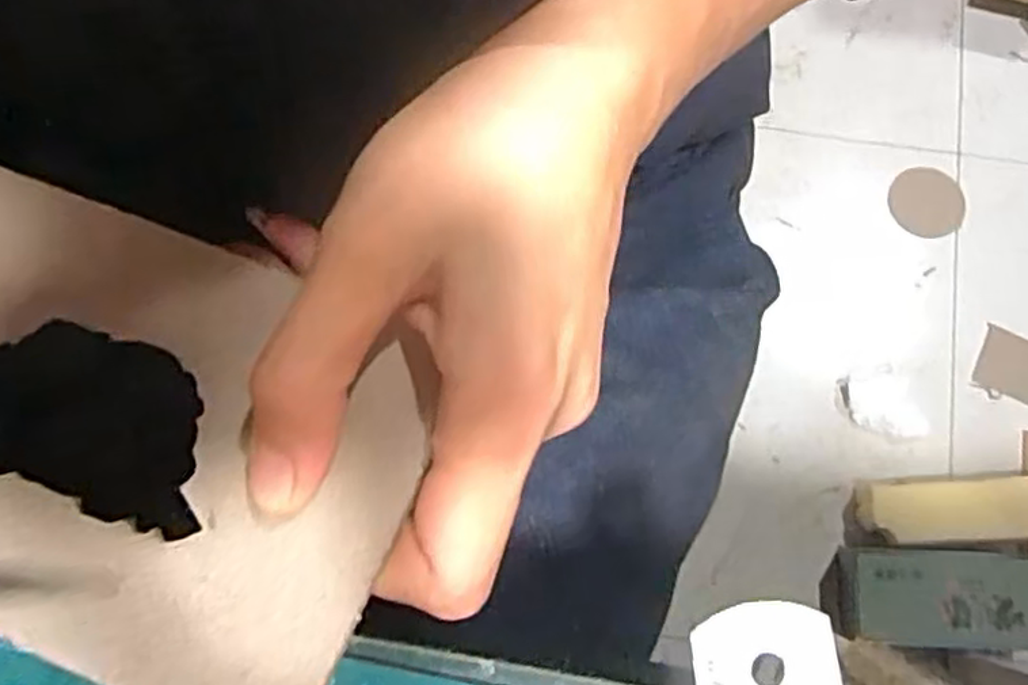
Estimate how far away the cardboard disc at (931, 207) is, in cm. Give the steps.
Edges: (886, 203), (965, 203)
True size: about 9.8 cm
Apparent size = 965 - 886 = 79 px
Focal length: about 830 px
Depth = focal length * true size / apparent size = 830 * 9.8 / 79 = 103.0 cm
